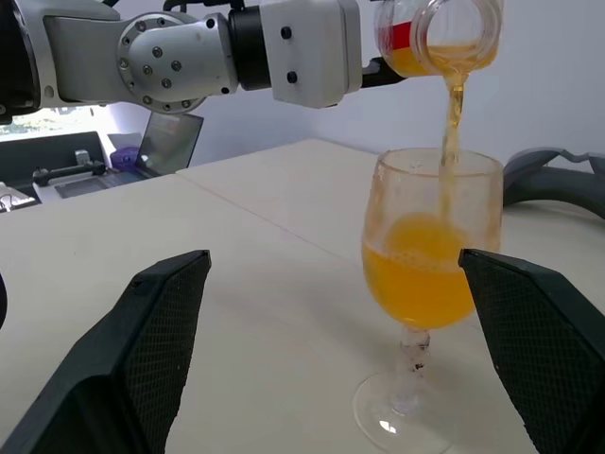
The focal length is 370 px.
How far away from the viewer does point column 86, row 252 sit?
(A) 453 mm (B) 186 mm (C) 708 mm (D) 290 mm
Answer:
A
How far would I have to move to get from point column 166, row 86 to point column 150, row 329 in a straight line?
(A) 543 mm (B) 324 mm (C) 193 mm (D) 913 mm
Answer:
C
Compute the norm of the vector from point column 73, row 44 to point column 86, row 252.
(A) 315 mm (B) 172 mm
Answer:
A
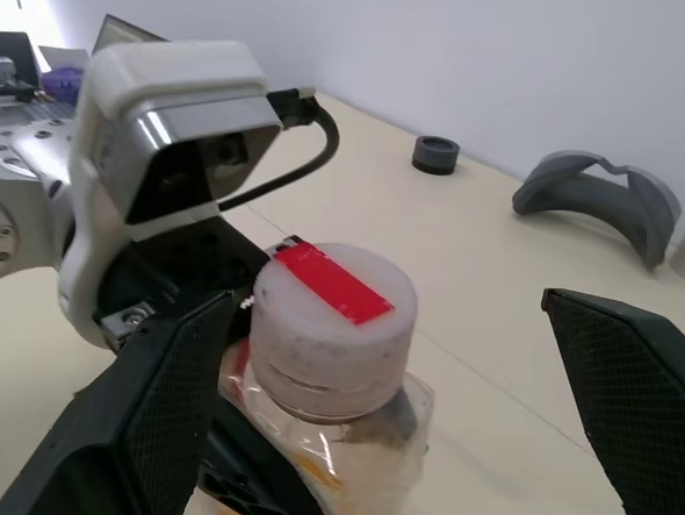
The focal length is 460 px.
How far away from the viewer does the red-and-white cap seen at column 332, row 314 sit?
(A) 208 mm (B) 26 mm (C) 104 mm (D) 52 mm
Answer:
C
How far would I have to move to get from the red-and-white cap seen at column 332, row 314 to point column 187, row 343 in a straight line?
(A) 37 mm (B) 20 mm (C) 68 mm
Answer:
A
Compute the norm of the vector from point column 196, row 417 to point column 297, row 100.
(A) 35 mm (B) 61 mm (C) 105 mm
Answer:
C
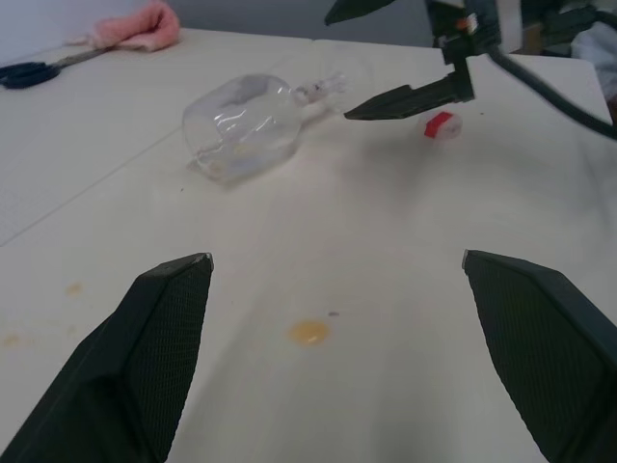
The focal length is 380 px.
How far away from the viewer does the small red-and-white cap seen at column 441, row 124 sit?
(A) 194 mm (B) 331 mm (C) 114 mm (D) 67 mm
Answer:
B
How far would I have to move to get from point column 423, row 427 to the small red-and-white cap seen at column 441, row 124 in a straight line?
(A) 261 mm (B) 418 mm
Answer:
A
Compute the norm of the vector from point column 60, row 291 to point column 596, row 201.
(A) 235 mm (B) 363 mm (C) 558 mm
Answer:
B
